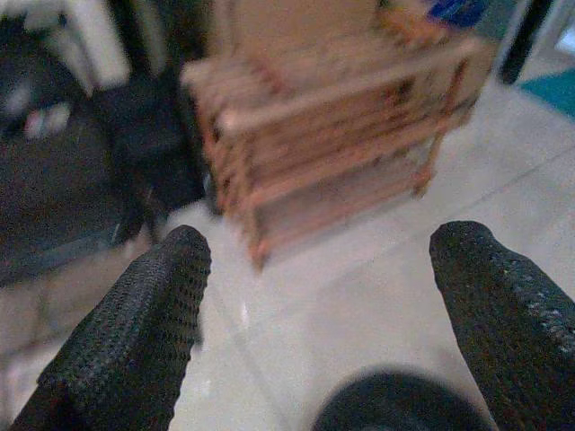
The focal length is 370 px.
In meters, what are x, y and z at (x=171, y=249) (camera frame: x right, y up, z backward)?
(-0.028, -0.008, -0.084)

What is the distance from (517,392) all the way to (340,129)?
820 millimetres

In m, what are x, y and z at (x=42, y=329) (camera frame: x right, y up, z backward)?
(-0.550, -0.257, -0.804)

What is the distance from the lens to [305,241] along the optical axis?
95.3cm

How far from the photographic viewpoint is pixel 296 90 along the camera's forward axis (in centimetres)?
61.8

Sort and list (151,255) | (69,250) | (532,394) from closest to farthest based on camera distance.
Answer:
(532,394), (151,255), (69,250)

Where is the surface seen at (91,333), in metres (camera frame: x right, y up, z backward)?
(-0.033, -0.020, -0.061)

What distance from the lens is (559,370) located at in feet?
0.18

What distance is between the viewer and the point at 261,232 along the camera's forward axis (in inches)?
36.94

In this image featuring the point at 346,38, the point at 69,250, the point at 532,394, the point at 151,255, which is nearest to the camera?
the point at 532,394

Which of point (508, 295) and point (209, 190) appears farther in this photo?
point (209, 190)

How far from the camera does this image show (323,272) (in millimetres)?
891

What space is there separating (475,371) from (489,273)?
0.02 metres

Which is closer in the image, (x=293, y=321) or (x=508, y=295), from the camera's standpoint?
(x=508, y=295)

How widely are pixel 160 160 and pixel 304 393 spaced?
63.0cm

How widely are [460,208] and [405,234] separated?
195 millimetres

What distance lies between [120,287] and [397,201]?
102.9cm

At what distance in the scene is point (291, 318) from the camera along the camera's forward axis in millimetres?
820

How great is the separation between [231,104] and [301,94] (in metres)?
0.12

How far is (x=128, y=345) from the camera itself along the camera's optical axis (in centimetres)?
6.0

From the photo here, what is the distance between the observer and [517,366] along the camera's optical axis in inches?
2.54

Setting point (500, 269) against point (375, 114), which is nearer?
point (500, 269)

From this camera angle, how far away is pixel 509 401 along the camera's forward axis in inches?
2.59
